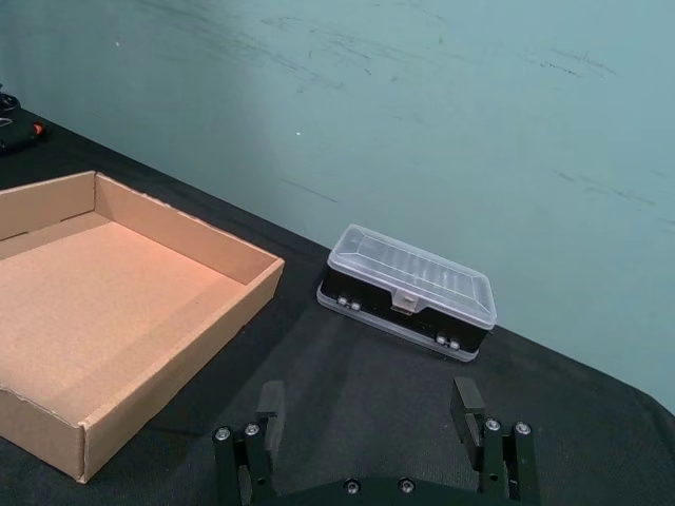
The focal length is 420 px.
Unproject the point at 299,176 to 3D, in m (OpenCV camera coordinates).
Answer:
(-0.068, -0.140, 0.751)

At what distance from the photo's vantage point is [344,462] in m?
0.249

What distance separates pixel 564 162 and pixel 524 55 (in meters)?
0.162

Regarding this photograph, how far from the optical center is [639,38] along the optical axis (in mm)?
520

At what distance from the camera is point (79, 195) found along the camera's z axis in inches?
14.56

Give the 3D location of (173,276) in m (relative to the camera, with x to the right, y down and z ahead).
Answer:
(-0.137, 0.019, 0.347)

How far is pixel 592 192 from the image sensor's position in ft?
1.967

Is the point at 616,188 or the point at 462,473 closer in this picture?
the point at 462,473

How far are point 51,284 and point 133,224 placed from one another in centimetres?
10.2

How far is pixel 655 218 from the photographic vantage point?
22.95 inches

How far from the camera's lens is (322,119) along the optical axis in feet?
2.291

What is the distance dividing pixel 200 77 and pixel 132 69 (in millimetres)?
157

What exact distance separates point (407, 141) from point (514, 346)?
37.1 cm

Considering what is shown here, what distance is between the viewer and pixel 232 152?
2.557 feet

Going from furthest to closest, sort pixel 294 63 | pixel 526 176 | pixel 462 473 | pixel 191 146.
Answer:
pixel 191 146, pixel 294 63, pixel 526 176, pixel 462 473

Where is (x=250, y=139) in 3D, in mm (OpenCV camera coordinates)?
(-157, -209, 757)

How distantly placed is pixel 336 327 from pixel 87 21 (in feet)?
2.683

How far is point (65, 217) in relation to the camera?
0.364 metres

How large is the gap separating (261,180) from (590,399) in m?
0.612

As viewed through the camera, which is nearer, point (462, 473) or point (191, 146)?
point (462, 473)

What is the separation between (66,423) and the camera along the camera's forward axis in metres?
0.175

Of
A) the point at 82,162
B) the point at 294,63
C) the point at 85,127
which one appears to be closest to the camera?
the point at 82,162

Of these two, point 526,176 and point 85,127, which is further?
point 85,127
